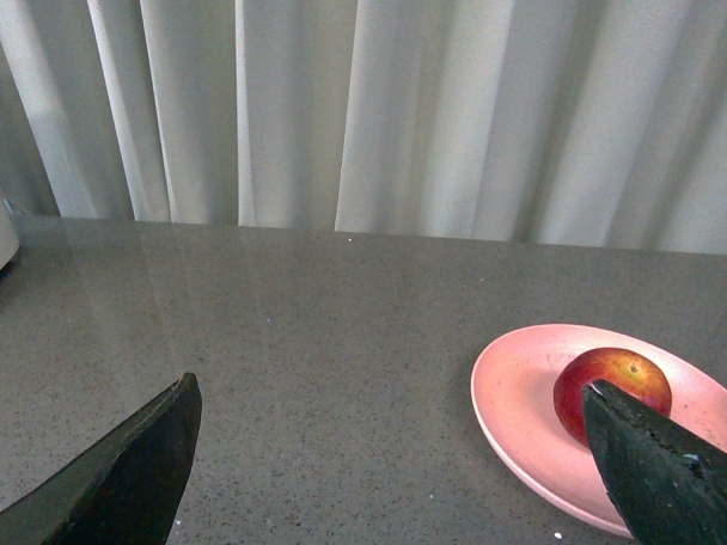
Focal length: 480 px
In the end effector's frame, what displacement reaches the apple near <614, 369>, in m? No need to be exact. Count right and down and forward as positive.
0.20, 0.16, 0.20
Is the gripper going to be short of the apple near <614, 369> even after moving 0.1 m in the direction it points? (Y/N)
Y.
